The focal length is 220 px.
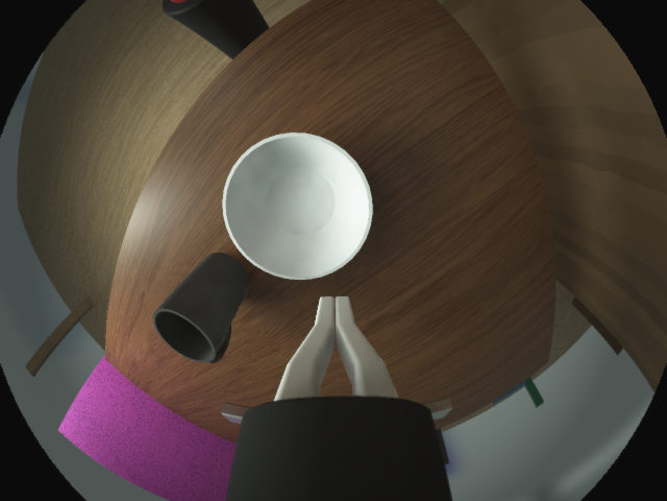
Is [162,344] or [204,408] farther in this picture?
[204,408]

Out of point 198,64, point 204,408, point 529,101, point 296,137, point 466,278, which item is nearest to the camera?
point 296,137

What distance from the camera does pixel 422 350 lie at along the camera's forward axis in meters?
0.30

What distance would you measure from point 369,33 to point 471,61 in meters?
0.11

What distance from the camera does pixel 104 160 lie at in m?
0.82

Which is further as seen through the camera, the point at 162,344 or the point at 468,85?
the point at 162,344

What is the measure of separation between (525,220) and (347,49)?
0.928 feet

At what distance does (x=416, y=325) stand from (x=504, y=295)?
0.495ft

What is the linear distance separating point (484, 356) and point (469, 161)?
36.3 centimetres

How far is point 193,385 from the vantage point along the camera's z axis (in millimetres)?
383

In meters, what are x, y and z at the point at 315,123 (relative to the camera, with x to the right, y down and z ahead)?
(-0.016, -0.112, 0.170)

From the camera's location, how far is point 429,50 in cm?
13.2

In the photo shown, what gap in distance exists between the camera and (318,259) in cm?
20.1

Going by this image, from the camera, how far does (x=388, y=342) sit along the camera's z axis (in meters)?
0.29

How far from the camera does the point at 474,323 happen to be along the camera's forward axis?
0.28m

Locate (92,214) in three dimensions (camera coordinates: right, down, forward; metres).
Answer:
(-1.986, -0.296, 0.985)

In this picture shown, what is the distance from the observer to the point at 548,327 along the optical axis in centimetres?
30.5
